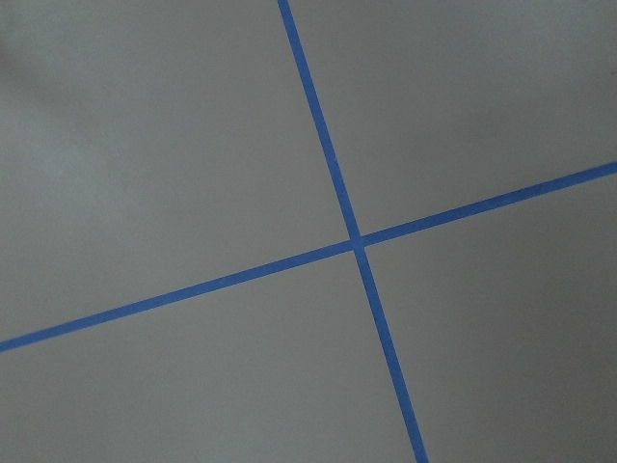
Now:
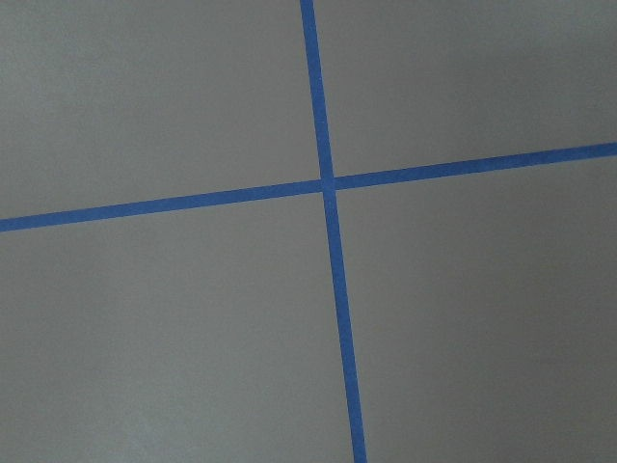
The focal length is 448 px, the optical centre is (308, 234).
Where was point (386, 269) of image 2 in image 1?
[421, 310]
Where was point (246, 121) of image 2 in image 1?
[278, 199]
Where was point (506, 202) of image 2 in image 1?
[517, 234]
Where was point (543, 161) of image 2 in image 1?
[542, 194]
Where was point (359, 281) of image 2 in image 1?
[399, 324]
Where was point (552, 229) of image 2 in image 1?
[563, 251]
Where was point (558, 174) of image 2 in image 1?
[558, 202]
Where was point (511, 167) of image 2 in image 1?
[515, 203]
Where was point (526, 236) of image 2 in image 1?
[542, 261]
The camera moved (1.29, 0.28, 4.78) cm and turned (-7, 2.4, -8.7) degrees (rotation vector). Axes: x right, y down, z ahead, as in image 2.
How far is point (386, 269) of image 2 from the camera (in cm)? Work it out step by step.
Same point in image 1: (421, 310)
Lens distortion: small
Without the rotation = (421, 310) rotated by (7, -2.4, 8.7) degrees = (391, 269)
Disparity in x = 391 - 386 = 5 px, too small to triangulate
Depth: about 34.4 cm
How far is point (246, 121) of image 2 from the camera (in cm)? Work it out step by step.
Same point in image 1: (278, 199)
Lens distortion: small
Without the rotation = (278, 199) rotated by (7, -2.4, 8.7) degrees = (268, 137)
Disparity in x = 268 - 246 = 22 px
Pixels from centre = 268 - 308 = -40 px
Depth = (focal length * move right - pixels from centre * move ahead) / disparity = (448 * 1.29 - (-40) * 4.78) / 22 = (577.92 - (-191.2)) / 22 = 769.12 / 22 = 35.0 cm
